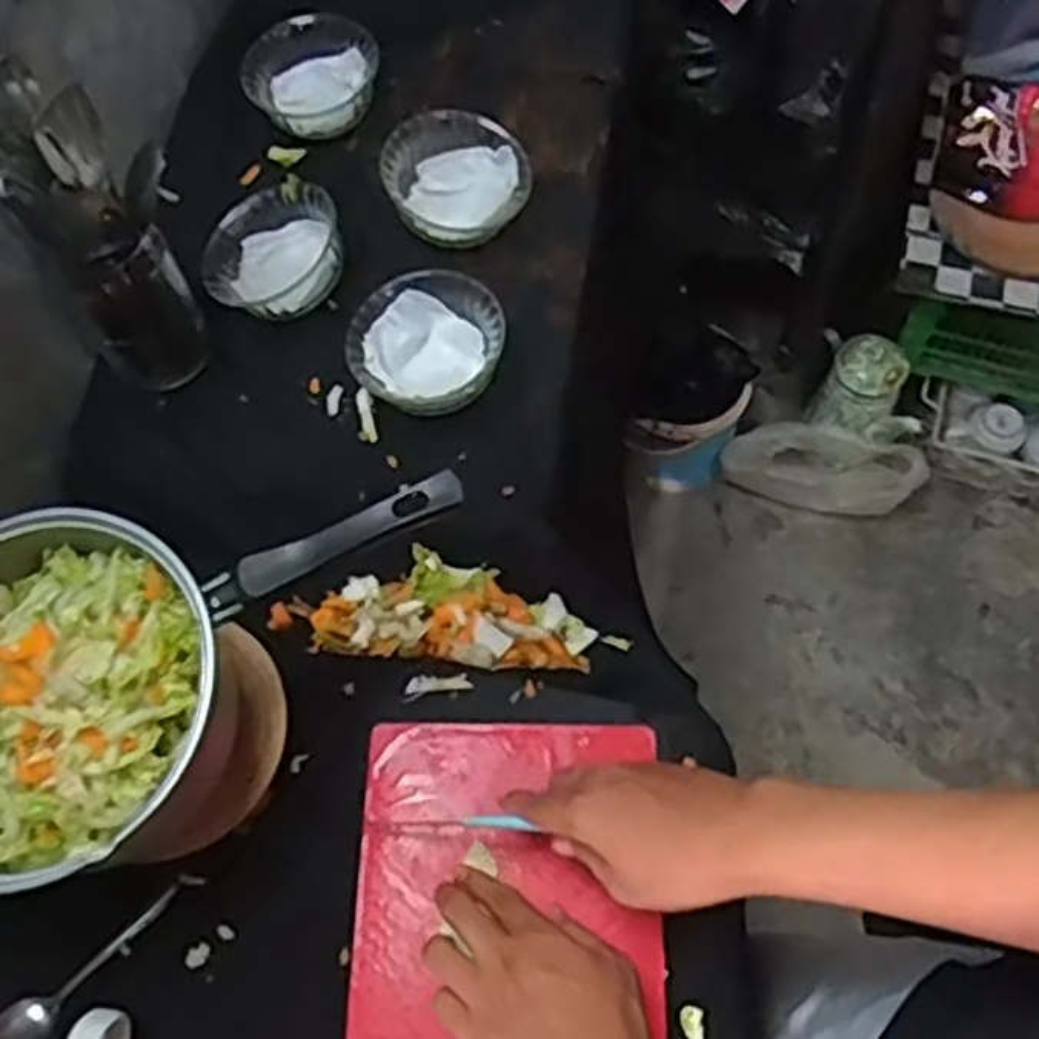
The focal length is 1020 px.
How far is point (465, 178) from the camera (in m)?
0.750
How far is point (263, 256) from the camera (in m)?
0.734
